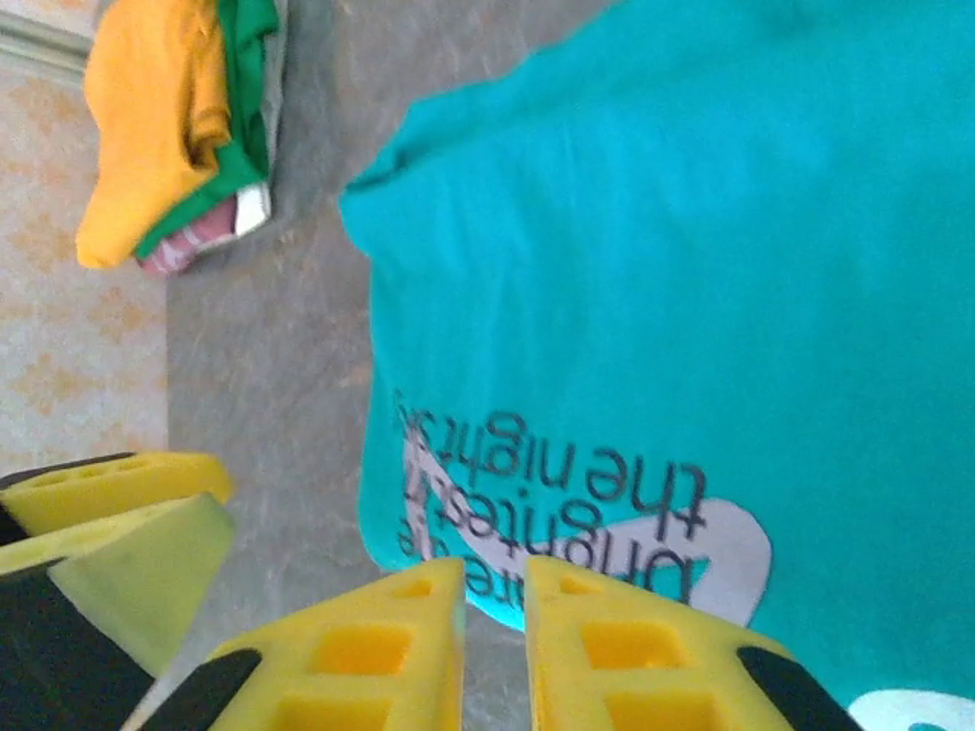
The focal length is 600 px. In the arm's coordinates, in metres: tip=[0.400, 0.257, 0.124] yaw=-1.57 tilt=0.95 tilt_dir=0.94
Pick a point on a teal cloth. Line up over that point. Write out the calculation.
Teal cloth: pixel (672, 252)
Going straight down, the gripper lands at: (709, 521)
Error right in the image ≈ -0.011 m
Error up in the image ≈ 0.066 m
Image right, in the arm's axes = (cos(yaw), sin(yaw)) = (cos(-1.57), sin(-1.57)) = (0.001, -1.000)
Image up, in the arm's axes = (-sin(yaw), cos(yaw)) = (1.000, 0.001)
Move = error right × image right + error up × image up = -0.011 × (0.001, -1.000) + 0.066 × (1.000, 0.001) = (0.066, 0.011) m
Goal = tip + move = (0.400, 0.257) + (0.066, 0.011) = (0.466, 0.268) m
Distance to move = √(0.066² + 0.011²) = 0.067 m
Lined up before the move (within 0.02 m)? 0.067 ≥ 0.02, so no
